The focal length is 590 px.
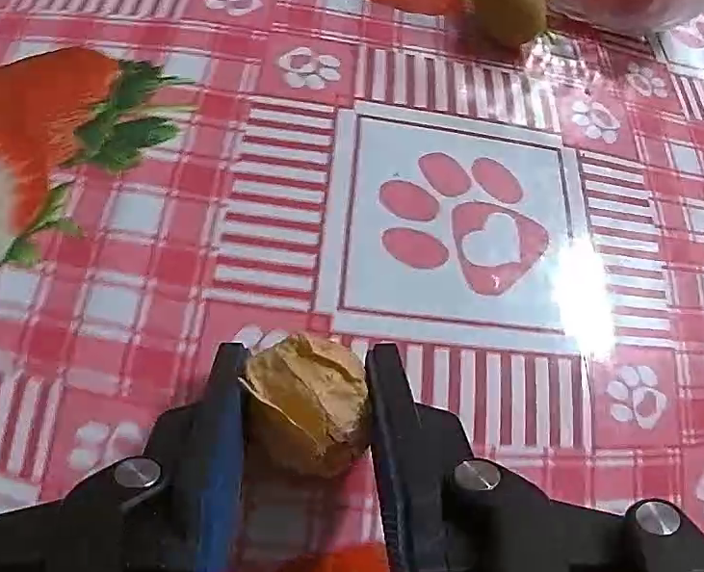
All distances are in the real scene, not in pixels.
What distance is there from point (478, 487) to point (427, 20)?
0.536 ft

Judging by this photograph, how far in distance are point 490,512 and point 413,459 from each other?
0.054 feet

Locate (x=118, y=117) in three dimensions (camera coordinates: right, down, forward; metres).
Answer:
(-0.066, -0.047, 0.155)

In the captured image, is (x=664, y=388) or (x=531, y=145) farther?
(x=531, y=145)

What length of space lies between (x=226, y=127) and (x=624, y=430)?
0.14 meters

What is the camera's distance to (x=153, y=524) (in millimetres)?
76

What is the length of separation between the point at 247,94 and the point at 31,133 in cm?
6.5

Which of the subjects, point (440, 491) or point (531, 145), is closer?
point (440, 491)

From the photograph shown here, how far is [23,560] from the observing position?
64 mm

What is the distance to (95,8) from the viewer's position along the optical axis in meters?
0.17

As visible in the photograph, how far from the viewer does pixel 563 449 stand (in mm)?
136

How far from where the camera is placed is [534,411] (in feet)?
0.46

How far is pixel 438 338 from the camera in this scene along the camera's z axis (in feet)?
0.47

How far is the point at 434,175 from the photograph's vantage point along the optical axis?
163 millimetres

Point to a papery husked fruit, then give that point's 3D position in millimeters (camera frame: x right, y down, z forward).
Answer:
(306, 405), at (-8, 22, 106)

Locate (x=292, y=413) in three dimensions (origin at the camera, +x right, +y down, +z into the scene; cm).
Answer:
(-1.1, 2.3, 10.6)

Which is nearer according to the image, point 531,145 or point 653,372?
point 653,372

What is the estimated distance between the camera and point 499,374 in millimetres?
142
